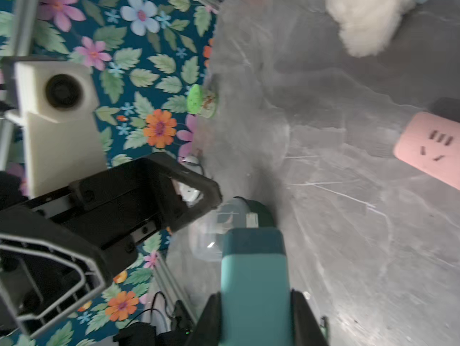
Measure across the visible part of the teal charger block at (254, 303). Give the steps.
Actual span ≈ 2.2 cm
Edge pixels: (221, 304), (290, 303)
Span in pixels = √((290 - 221)² + (304 - 303)²) = 69 px
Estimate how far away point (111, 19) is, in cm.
58.2
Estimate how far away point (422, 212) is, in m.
0.23
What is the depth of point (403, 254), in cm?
23.7
